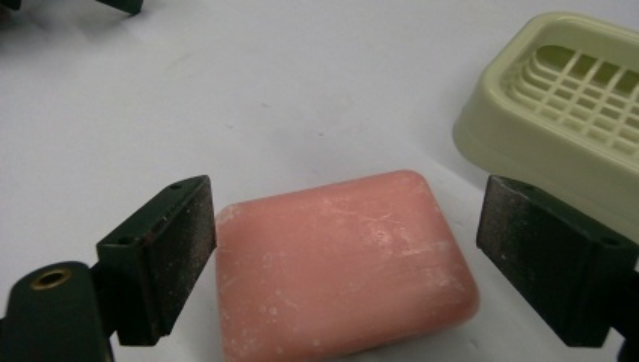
Question: Range to the dish @ 562,113, in inches? Return JSON.
Answer: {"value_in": 5.6}

Question: The table @ 226,97 and the soap @ 342,267: distance, in inches? Return JSON.
Answer: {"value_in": 4.9}

Question: Tell me if the table @ 226,97 is nearer to the camera than 6 in. Return JSON.
Answer: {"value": false}

